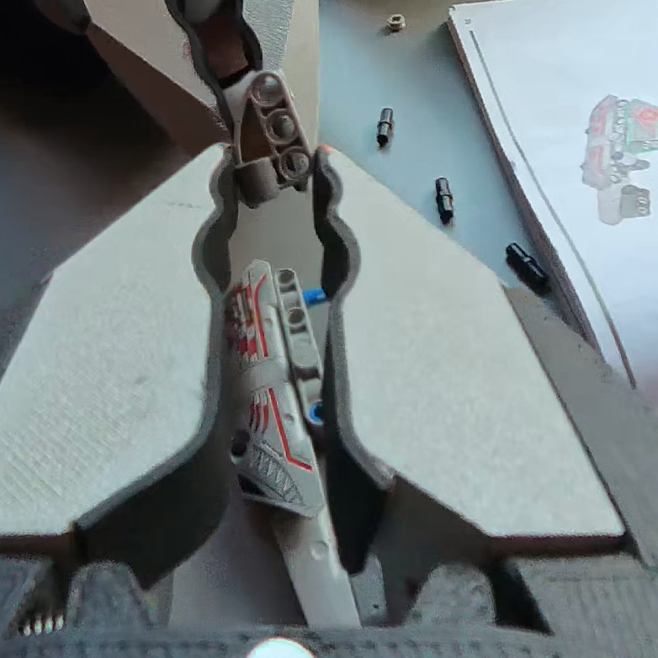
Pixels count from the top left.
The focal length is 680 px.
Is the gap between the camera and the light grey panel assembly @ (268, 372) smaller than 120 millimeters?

No.

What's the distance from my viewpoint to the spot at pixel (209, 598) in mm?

184 millimeters.

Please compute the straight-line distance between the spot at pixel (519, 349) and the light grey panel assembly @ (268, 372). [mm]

116 millimeters.

